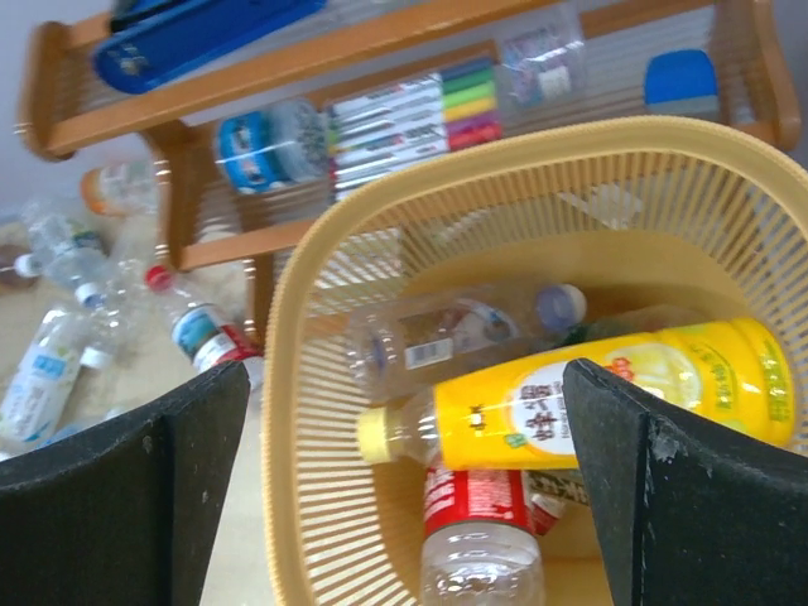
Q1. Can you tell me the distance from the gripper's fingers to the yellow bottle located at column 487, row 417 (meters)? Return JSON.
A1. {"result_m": 0.138}

